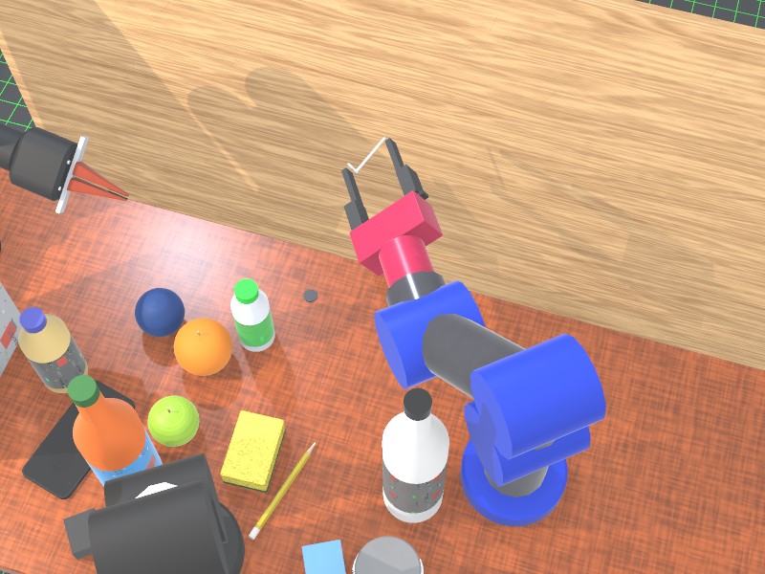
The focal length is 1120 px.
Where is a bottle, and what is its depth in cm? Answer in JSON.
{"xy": [109, 432], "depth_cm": 123.9}
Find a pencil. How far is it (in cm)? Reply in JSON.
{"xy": [280, 494], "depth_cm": 142.4}
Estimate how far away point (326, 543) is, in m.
1.35
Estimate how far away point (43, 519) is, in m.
1.42
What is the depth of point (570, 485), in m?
1.44
